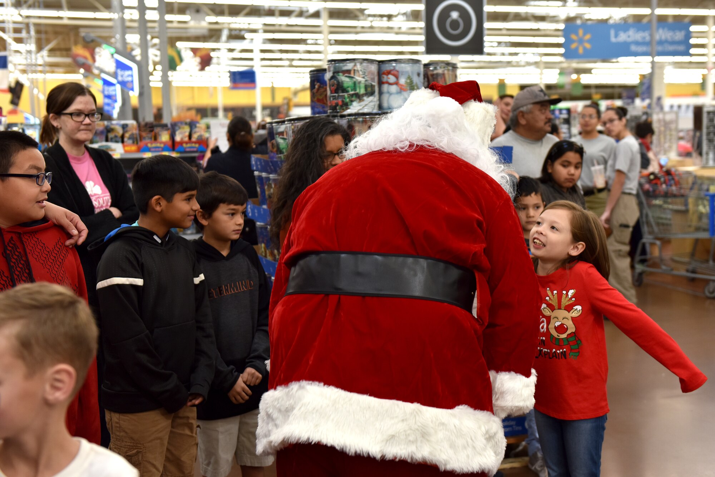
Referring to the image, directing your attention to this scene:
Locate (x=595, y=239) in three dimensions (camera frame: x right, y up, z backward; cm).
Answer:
(81, 0, -224)

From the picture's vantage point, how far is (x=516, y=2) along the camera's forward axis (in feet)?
56.1

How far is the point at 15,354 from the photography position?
1022 mm

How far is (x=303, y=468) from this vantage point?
155cm

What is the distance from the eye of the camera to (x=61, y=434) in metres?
1.09

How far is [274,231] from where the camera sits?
249 cm

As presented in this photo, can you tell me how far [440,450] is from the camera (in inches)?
56.8

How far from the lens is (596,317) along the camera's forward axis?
7.20 ft

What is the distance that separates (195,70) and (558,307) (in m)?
11.6

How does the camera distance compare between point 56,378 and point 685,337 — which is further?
point 685,337

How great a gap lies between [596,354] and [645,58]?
20612 millimetres

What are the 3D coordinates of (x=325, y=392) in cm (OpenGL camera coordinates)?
(-7, -35, -149)

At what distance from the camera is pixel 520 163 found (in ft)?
12.4

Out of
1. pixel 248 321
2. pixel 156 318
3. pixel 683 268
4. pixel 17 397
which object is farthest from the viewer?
pixel 683 268

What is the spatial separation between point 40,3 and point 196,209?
17896 millimetres

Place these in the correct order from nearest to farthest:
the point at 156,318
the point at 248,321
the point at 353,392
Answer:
the point at 353,392, the point at 156,318, the point at 248,321

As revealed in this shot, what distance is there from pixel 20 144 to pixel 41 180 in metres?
0.11

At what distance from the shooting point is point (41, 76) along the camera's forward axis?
21.4 meters

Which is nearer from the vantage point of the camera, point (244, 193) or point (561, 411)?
point (561, 411)

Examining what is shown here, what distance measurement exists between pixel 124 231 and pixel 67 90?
3.67 ft

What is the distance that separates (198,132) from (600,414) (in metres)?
4.08

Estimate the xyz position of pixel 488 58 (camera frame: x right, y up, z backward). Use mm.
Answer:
(3874, 5342, -19438)

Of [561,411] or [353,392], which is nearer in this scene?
[353,392]
